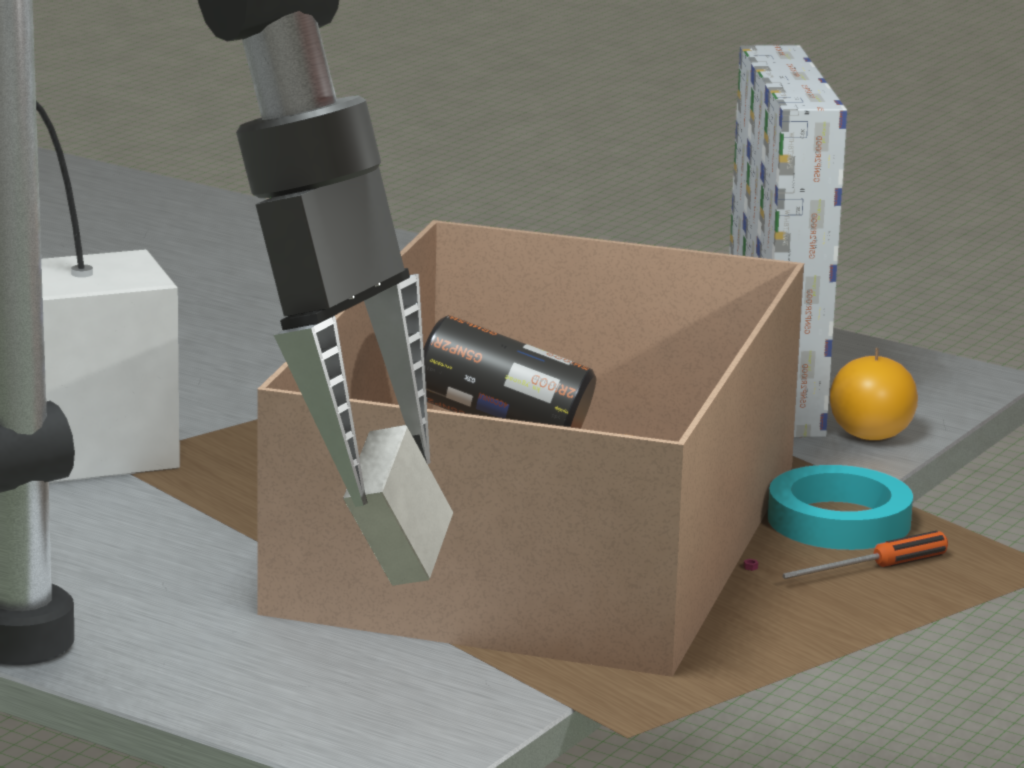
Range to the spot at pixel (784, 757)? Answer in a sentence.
The spot at pixel (784, 757) sits about 3.71 meters away.

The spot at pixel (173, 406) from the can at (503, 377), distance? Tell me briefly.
Just about 0.30 meters.

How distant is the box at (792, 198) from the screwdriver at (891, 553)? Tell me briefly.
approx 0.33 meters

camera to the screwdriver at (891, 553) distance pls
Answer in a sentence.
The depth is 2.42 meters.

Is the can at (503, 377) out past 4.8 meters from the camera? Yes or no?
No.

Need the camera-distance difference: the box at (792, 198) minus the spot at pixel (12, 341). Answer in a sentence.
That's about 0.43 meters.

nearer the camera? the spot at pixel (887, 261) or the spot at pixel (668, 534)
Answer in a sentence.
The spot at pixel (668, 534) is nearer the lens.

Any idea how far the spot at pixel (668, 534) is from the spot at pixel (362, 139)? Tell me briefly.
About 0.53 meters apart.

